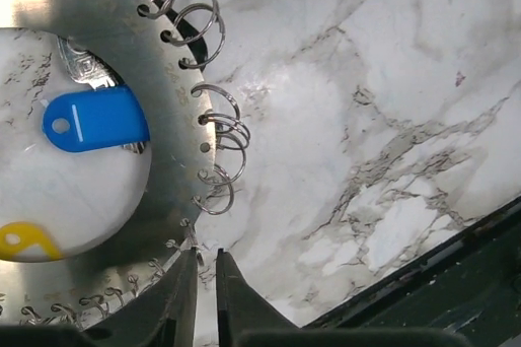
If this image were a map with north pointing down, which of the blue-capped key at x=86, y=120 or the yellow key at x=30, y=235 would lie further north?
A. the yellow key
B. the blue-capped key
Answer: A. the yellow key
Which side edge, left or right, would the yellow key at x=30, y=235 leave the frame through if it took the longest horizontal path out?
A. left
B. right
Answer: B. right
